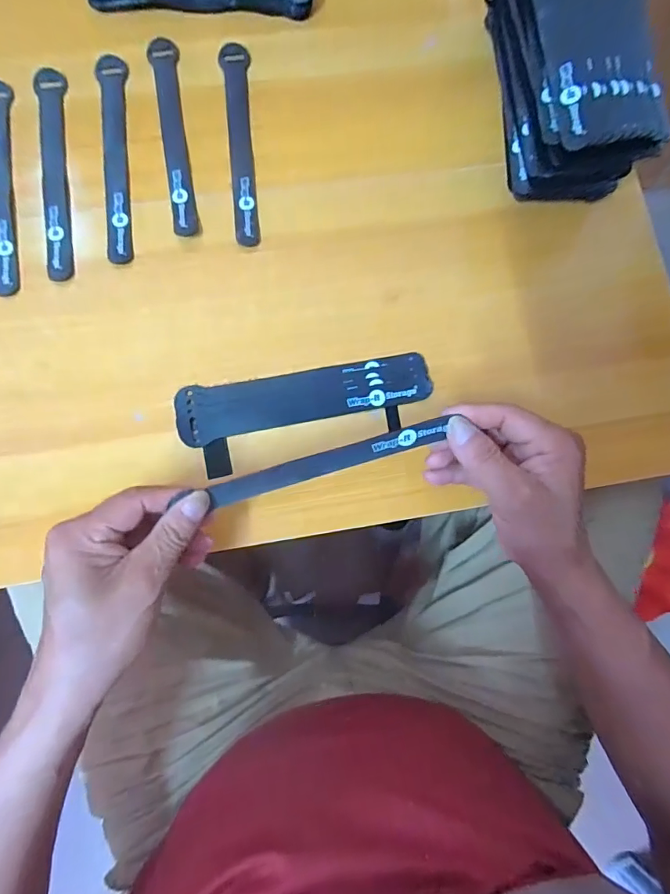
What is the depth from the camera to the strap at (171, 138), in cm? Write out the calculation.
Edges: (161, 37), (185, 236)
True size across the view ≈ 17.6 cm
Size in pixels = sqrt((185 - 161)^2 + (236 - 37)^2) = 200 px
Focal length ≈ 460 px
Depth = focal length * true size / size in pixels = 460 * 17.6 / 200 = 40.5 cm
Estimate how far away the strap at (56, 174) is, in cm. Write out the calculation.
Edges: (49, 69), (58, 282)
True size across the view ≈ 18.1 cm
Size in pixels = sqrt((58 - 49)^2 + (282 - 69)^2) = 213 px
Depth = focal length * true size / size in pixels = 460 * 18.1 / 213 = 39.1 cm
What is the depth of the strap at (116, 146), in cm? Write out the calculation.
Edges: (110, 55), (117, 264)
True size across the view ≈ 18.1 cm
Size in pixels = sqrt((117 - 110)^2 + (264 - 55)^2) = 209 px
Depth = focal length * true size / size in pixels = 460 * 18.1 / 209 = 39.8 cm
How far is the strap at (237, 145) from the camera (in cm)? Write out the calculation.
Edges: (232, 42), (253, 246)
True size across the view ≈ 18.0 cm
Size in pixels = sqrt((253 - 232)^2 + (246 - 42)^2) = 205 px
Depth = focal length * true size / size in pixels = 460 * 18.0 / 205 = 40.4 cm
